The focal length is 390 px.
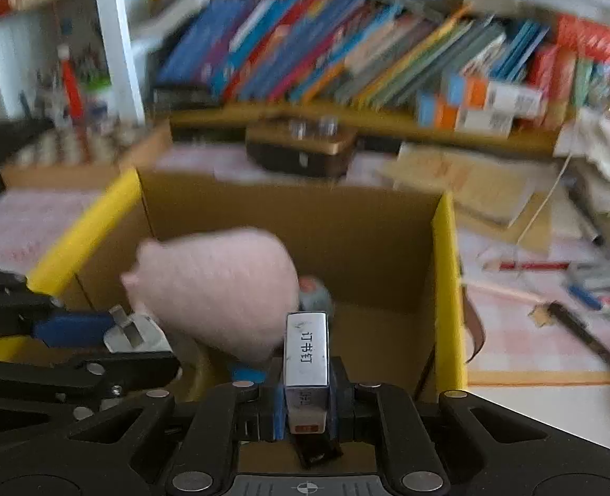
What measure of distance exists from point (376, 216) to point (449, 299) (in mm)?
96

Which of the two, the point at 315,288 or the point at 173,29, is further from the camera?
the point at 173,29

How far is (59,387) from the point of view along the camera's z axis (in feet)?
0.331

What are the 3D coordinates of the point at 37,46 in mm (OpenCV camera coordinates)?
(-642, -497, 691)

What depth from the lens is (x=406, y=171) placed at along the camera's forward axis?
0.477 m

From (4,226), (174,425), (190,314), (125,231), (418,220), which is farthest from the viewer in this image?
(4,226)

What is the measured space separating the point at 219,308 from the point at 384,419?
0.147 metres

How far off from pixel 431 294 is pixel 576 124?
435mm

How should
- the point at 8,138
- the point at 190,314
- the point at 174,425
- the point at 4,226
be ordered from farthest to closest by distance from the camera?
the point at 8,138 → the point at 4,226 → the point at 190,314 → the point at 174,425

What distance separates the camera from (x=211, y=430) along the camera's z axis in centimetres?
6.9

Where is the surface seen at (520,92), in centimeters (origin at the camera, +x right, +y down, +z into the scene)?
(30.0, -22.3, 46.1)

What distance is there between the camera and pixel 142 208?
289 millimetres

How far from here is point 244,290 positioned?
0.688 ft

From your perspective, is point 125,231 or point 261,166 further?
point 261,166

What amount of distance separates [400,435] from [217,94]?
61.8 centimetres

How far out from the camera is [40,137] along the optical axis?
0.571m

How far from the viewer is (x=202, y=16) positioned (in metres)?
0.526

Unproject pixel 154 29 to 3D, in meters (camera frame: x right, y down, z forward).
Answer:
(-0.230, -0.337, 0.503)

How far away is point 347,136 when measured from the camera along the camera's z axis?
45.7 cm

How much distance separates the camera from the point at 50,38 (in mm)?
724

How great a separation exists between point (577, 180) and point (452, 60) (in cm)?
24.7

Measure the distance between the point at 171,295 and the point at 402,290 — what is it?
16.9 cm

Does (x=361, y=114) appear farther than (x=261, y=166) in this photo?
Yes
